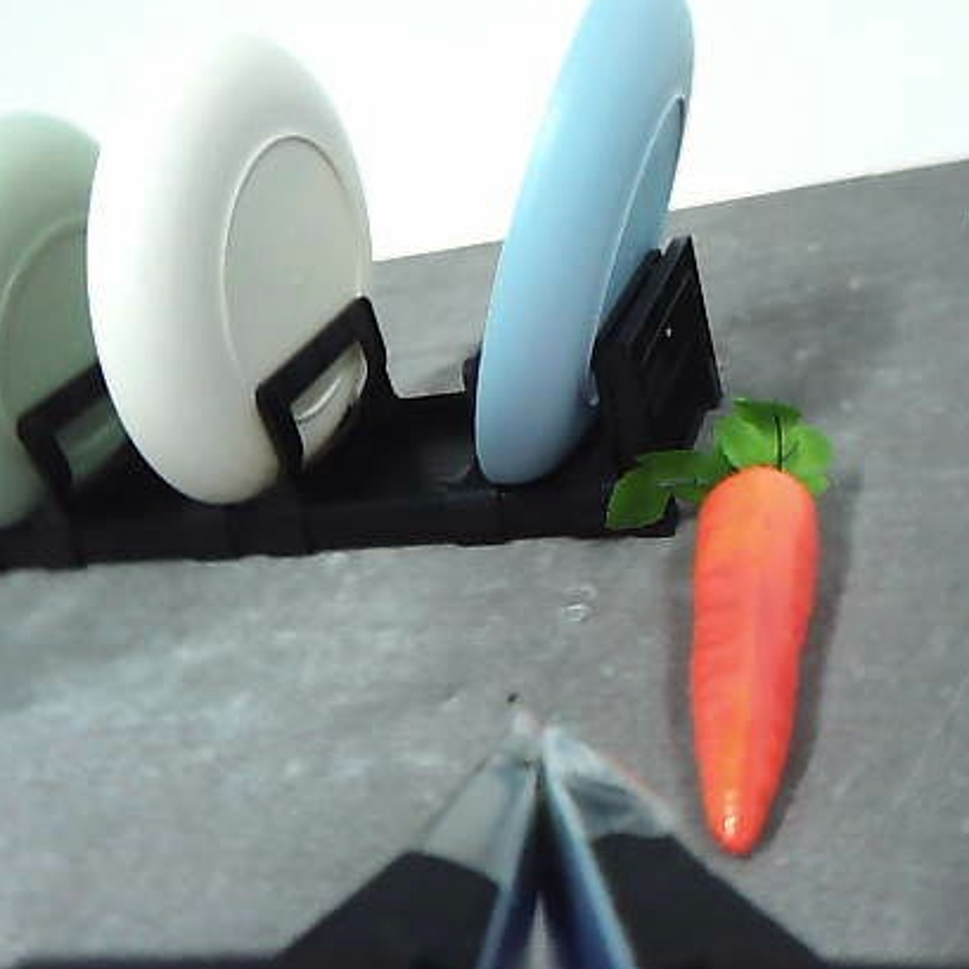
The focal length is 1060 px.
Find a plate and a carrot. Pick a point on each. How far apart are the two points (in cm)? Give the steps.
Plate: at (230, 235), depth ≈ 40.5 cm
Carrot: at (756, 484), depth ≈ 34.9 cm
Offset in the image plane ≈ 21.2 cm
Depth offset = 40.5 − 34.9 = 5.6 cm
Total distance = √(offset in the image plane² + depth offset²) = √(21.2² + 5.6²) = 21.9 cm
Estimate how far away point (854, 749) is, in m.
0.29
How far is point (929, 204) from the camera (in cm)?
63.3
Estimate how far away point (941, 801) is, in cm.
27.0
